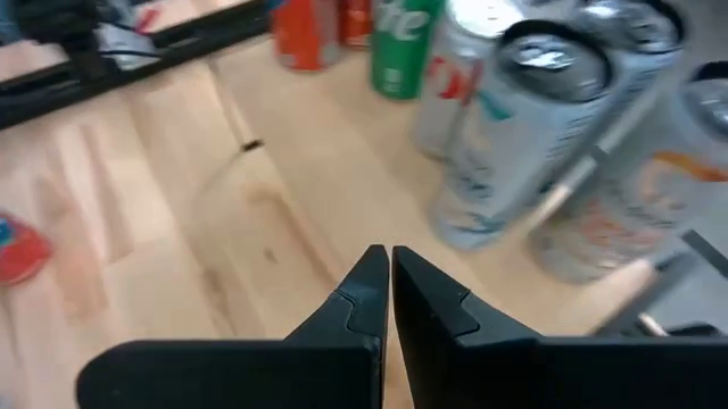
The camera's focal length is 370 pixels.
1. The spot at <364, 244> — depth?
28.2 cm
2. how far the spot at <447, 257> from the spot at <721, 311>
36.6 cm
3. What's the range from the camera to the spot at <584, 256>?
23.7 cm
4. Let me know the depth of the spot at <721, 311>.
40.5 cm
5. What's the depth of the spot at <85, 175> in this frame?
47.6 cm
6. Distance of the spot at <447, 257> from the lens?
27.8 cm
